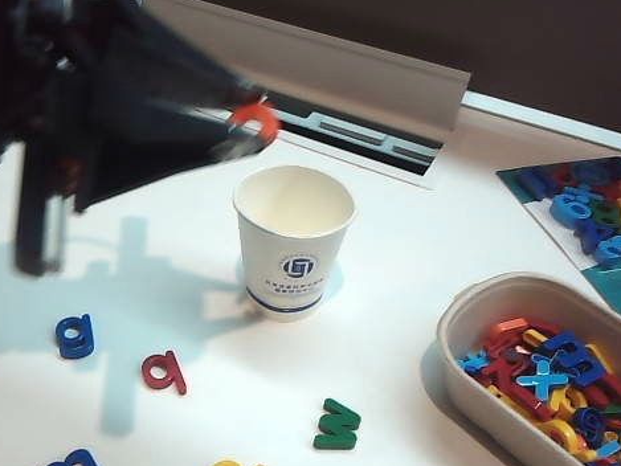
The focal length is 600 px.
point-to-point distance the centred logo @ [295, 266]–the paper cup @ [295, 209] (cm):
5.6
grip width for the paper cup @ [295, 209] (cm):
6.3
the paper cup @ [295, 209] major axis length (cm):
9.8
